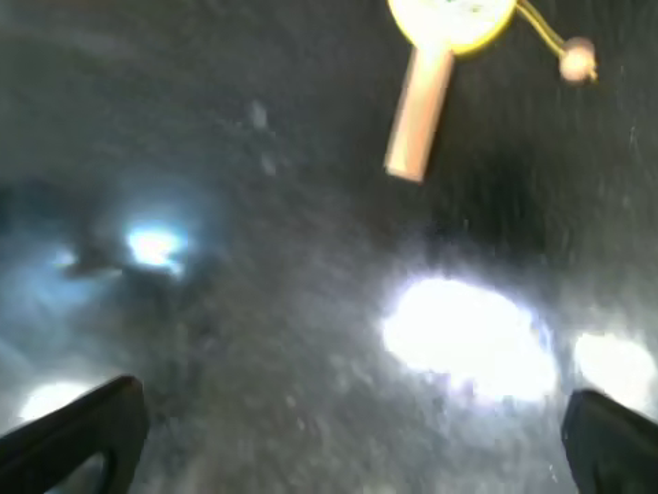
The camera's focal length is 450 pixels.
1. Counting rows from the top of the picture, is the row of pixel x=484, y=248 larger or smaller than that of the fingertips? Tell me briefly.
The row number is smaller for pixel x=484, y=248.
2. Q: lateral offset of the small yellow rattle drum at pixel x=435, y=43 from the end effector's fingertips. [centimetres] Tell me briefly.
Best guess: 2.6 cm to the right.
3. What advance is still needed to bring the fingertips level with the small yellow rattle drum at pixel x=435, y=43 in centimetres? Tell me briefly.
Approximately 11.5 cm.
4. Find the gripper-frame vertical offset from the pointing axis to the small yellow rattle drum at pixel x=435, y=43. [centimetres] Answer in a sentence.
I'd say 6.3 cm up.
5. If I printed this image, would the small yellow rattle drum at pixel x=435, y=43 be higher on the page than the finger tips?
Yes.
